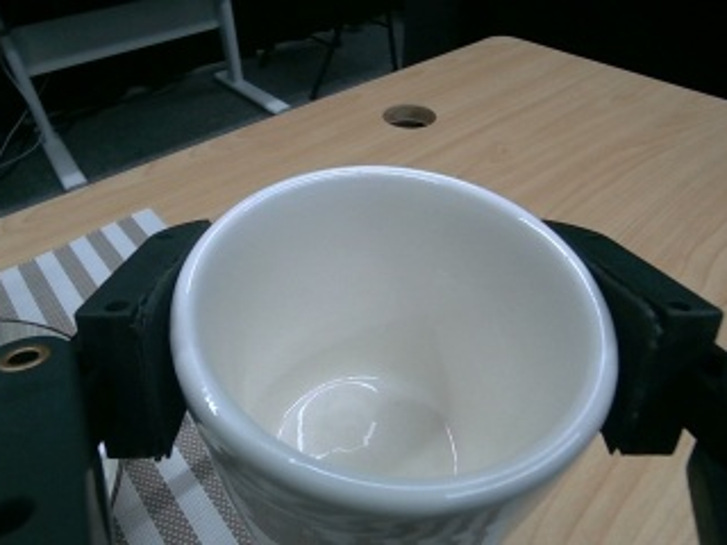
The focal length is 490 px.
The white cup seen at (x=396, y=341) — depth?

It's about 0.119 metres away.

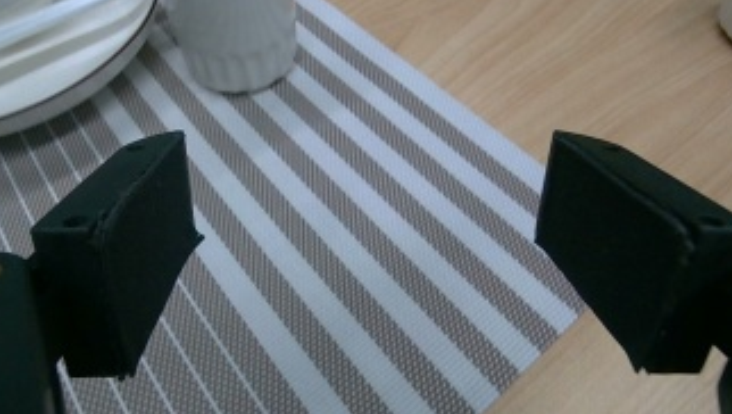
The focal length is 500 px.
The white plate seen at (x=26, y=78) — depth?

It's about 0.239 metres away.

